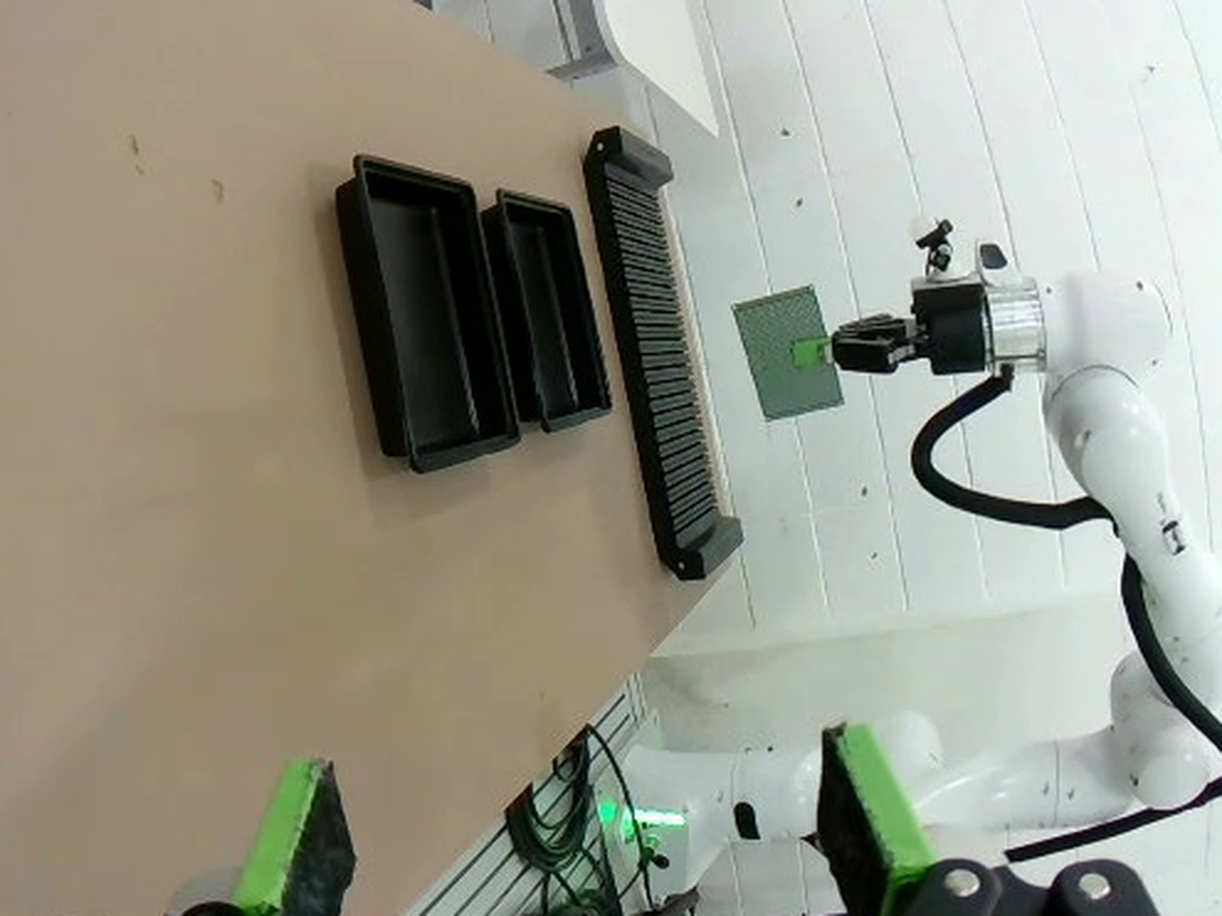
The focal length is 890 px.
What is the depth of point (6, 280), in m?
0.290
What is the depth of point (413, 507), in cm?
53.8
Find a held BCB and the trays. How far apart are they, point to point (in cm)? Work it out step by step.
Held BCB: pixel (783, 354), depth: about 80.6 cm
Trays: pixel (425, 309), depth: about 57.9 cm
Difference across the image: about 28.3 cm
Depth difference = 80.6 - 57.9 = 22.7 cm
Straight-line distance = sqrt(difference across the image^2 + depth difference^2) = sqrt(28.3^2 + 22.7^2) = 36.3 cm
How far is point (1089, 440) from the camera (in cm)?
68.6
